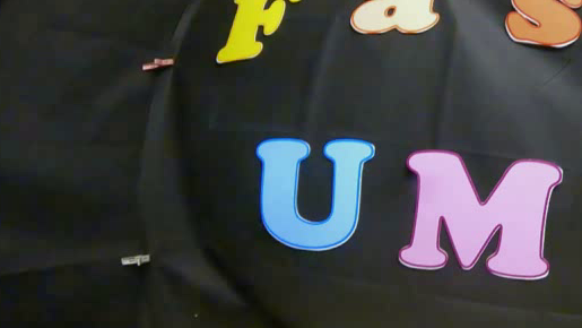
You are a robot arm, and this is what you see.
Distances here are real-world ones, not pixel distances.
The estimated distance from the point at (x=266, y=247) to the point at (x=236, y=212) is 0.151m.
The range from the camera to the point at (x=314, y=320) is 0.947m.
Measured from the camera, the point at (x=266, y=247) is 1.034m away.
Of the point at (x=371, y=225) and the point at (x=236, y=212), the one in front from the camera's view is the point at (x=371, y=225).
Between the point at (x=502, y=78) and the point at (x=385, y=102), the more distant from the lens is the point at (x=385, y=102).
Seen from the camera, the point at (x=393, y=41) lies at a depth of 0.926m.
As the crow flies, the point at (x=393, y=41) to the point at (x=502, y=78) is 0.309m.
